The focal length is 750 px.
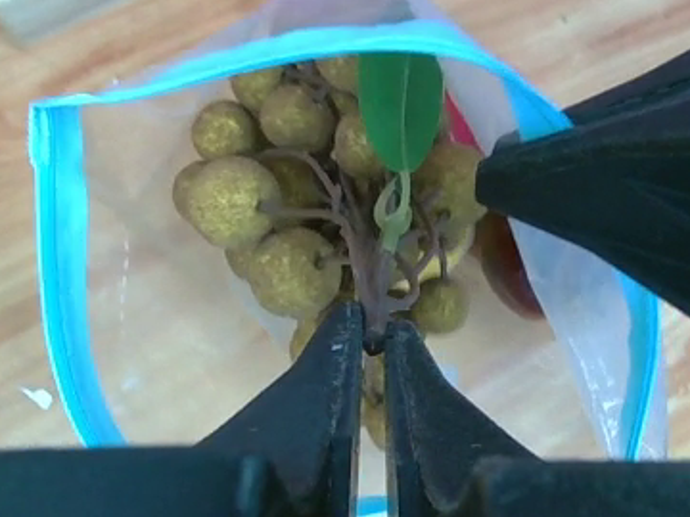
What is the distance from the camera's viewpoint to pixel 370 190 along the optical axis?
0.594ft

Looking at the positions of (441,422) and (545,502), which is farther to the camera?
(441,422)

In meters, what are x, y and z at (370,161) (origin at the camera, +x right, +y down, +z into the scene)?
(0.006, -0.023, 0.174)

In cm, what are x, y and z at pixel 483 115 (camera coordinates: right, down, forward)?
(3.1, -3.2, 16.7)

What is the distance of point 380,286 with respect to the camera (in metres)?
0.169

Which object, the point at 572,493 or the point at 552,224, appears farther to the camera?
the point at 552,224

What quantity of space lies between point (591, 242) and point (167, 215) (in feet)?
0.886

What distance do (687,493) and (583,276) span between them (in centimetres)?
16.9

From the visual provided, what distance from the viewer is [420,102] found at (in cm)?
16.6

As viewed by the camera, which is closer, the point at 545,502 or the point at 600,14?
the point at 545,502

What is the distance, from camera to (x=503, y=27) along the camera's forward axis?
0.430m

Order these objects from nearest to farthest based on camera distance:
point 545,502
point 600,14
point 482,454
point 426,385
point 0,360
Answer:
1. point 545,502
2. point 482,454
3. point 426,385
4. point 0,360
5. point 600,14

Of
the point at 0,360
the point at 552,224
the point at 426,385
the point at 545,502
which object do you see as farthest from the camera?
the point at 0,360

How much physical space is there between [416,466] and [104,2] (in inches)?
14.65

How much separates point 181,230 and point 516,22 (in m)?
0.227

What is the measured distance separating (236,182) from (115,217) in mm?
208

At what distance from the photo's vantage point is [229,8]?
40.4 centimetres

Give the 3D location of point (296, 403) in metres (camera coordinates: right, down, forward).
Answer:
(-0.006, 0.018, 0.096)

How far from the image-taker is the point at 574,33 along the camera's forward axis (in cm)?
43.7

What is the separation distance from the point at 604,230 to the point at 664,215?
0.015 metres

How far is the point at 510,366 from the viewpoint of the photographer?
0.407 metres

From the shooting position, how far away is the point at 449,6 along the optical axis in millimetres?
426

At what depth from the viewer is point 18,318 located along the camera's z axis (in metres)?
0.369
